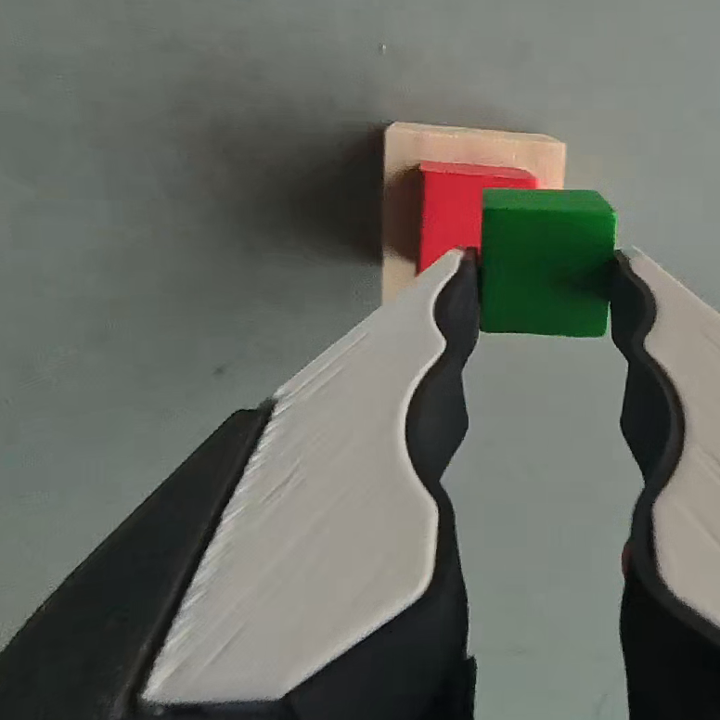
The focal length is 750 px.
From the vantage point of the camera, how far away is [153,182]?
0.27 metres

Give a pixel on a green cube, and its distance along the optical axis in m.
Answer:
(546, 263), 0.135 m

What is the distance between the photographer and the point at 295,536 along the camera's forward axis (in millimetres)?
82

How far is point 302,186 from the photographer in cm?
26.4

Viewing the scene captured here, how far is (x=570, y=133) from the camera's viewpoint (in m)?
0.25

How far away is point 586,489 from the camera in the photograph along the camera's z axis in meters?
0.29

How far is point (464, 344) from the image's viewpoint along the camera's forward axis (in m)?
0.12

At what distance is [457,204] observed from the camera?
0.18 meters

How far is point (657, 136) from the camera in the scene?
0.24m
